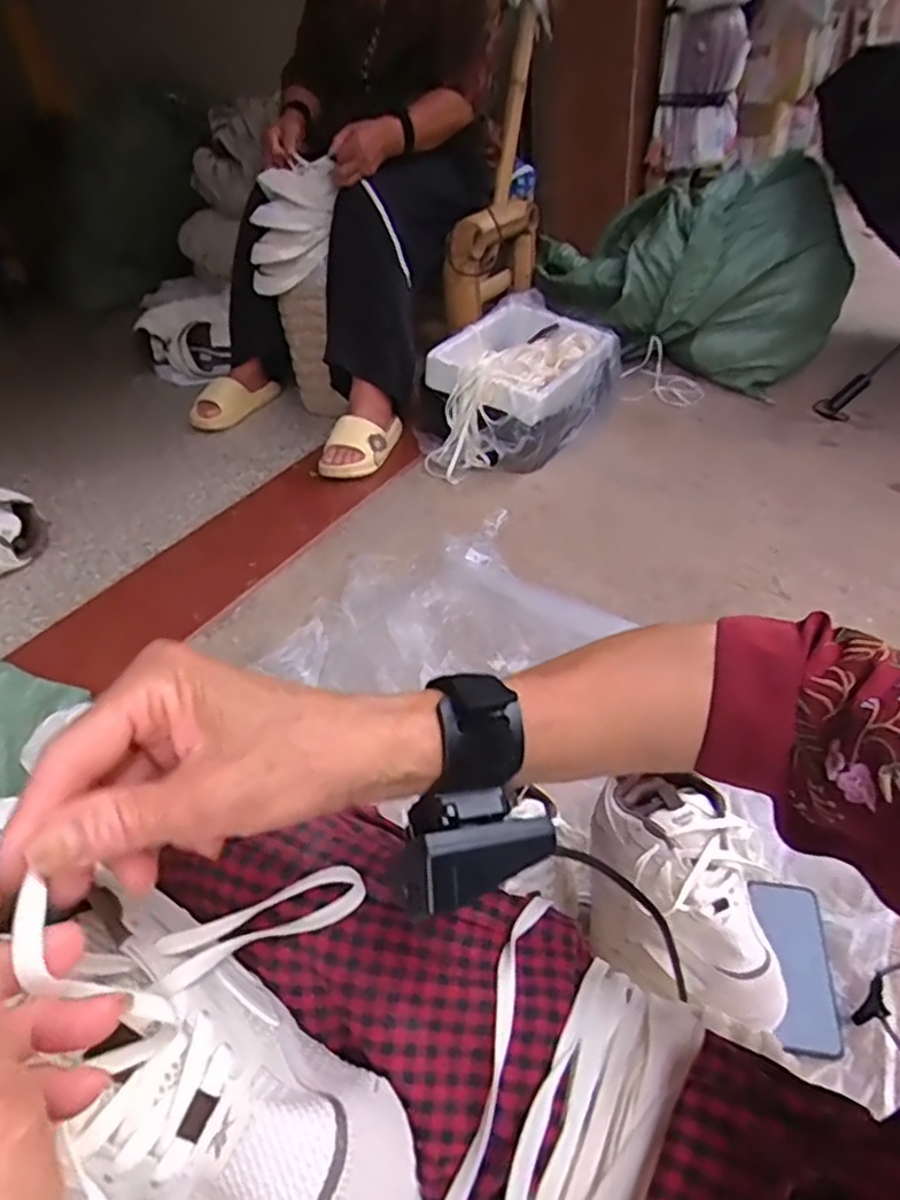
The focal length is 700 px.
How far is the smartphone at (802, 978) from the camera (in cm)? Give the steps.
Edge pixels: (780, 883), (813, 1057)
Physical size across the view ≈ 18.0 cm
Size in pixels = √((813 - 780)² + (1057 - 883)²) = 177 px
Distance = focal length × physical size / size in pixels = 700 × 18.0 / 177 = 71.2 cm
